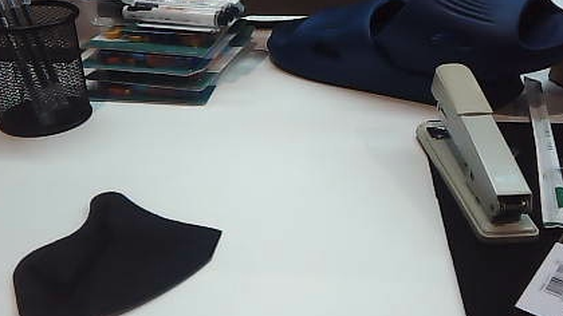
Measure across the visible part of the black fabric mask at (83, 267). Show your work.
Real span ≈ 10.8 cm
Opposite edges: (18, 300), (176, 221)
Span in pixels = √((176 − 18)² + (300 − 221)²) = 177 px
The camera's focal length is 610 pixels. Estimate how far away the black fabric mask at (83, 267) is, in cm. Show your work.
Distance = focal length × real span ÷ span in pixels = 610 × 10.8 ÷ 177 = 37.2 cm
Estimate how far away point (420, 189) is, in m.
0.447
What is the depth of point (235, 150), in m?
0.506
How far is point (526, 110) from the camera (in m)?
0.555
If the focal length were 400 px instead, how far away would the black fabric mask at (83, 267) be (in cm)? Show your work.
Distance = focal length × real span ÷ span in pixels = 400 × 10.8 ÷ 177 = 24.4 cm
